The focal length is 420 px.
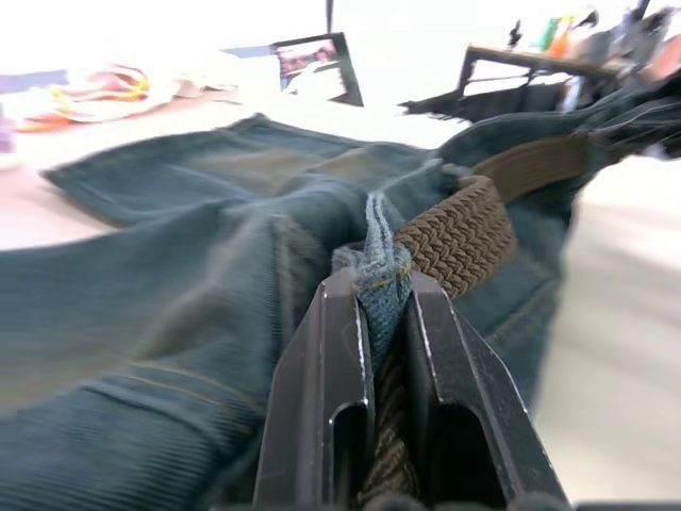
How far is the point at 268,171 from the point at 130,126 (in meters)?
0.219

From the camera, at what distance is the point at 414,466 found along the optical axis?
0.062 meters

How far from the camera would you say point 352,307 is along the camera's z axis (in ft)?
0.234

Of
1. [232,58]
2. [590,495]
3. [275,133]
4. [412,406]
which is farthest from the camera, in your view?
[232,58]

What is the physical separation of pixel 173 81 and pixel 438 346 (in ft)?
2.056

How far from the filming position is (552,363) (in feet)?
0.631

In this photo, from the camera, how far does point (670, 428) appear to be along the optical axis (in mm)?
168

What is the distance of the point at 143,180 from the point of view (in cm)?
35.8

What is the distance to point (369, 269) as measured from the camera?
7.7 centimetres

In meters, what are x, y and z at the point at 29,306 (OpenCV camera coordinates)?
(-0.154, 0.030, 0.208)

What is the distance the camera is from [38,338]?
0.192 metres

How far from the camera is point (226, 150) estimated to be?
440 millimetres

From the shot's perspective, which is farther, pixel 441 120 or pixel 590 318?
pixel 441 120

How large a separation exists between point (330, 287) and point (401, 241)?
3.6 centimetres

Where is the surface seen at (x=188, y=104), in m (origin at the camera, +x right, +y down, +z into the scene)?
(-0.207, -0.199, 0.590)

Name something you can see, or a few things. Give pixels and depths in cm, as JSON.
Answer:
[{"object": "belt", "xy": [458, 233], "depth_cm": 12.2}]

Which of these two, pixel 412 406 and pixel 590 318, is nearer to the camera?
pixel 412 406

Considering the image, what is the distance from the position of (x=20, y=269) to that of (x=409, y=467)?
9.78 inches
